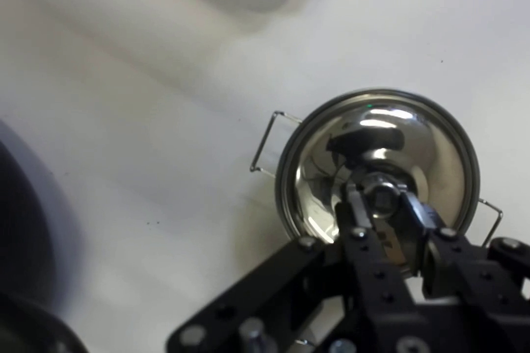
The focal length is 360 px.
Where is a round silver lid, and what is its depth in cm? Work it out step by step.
Position in the image: (380, 138)
Edges: (277, 172), (475, 155)
Apparent size = sqrt((475 - 277)^2 + (172 - 155)^2) = 199 px
True size ≈ 10.0 cm
Distance = focal length * true size / apparent size = 360 * 10.0 / 199 = 18.1 cm
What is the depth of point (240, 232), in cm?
22.3
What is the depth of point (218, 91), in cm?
20.4
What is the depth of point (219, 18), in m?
0.195
